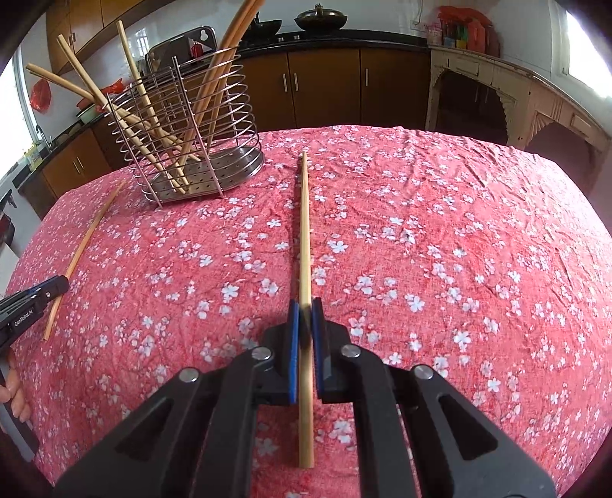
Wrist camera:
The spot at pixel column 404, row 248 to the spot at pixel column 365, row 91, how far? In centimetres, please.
approx. 125.1 centimetres
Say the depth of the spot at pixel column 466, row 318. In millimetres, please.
approx. 112 millimetres
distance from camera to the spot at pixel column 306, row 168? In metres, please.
approx. 0.217 metres
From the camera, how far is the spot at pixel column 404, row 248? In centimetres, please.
approx. 15.0 centimetres
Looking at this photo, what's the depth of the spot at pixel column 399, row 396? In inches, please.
approx. 2.6 inches
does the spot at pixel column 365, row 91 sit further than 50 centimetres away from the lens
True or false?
true
